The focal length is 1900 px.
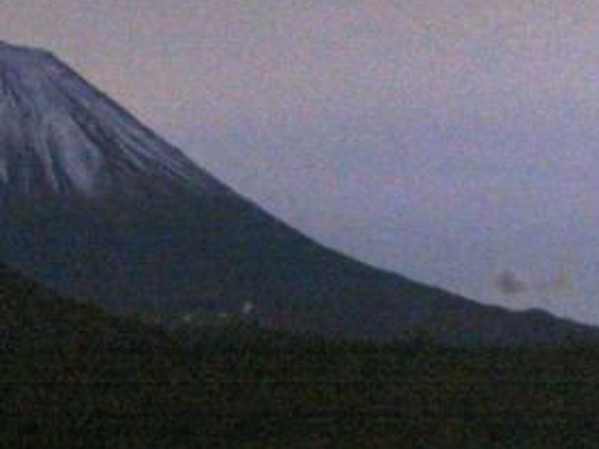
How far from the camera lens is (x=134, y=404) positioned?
191 feet

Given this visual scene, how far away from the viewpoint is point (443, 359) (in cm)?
6147

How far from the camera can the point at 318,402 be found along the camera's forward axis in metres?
58.4

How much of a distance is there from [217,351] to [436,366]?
8815 mm

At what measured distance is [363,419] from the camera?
58.2 meters

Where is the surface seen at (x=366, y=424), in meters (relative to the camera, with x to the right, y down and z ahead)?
(2.01, 6.05, 57.84)

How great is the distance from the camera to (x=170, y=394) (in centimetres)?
6073

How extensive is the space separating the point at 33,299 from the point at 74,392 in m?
14.2

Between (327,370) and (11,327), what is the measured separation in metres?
12.6

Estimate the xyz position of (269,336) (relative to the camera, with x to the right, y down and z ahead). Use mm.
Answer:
(-1153, 4283, 73079)

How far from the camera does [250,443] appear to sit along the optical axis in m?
56.1

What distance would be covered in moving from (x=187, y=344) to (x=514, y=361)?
13665 millimetres

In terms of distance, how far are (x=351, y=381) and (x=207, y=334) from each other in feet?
59.1

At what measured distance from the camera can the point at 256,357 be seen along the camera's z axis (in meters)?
65.7

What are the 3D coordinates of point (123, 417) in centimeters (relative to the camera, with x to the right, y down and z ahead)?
(-528, 581, 5695)

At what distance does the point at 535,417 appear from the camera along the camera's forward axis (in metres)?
55.9

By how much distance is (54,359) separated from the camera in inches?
2448
